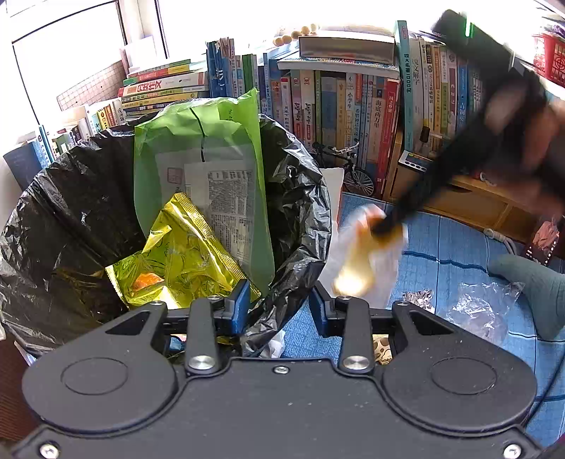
Measured from the camera, the spot at pixel (346,31) is 44.3 cm away.
The picture puts the spot at pixel (102,298) at a depth of 24.1 cm.
The spot at pixel (262,165) appears at a camera distance of 20.8 cm.
Looking through the camera, the spot at pixel (486,199) is about 37.0 cm away.
The distance from the spot at pixel (154,296) to the spot at pixel (262,165) is 17.3 cm.
The distance from the camera to the spot at pixel (154,296) is 24.4 cm.
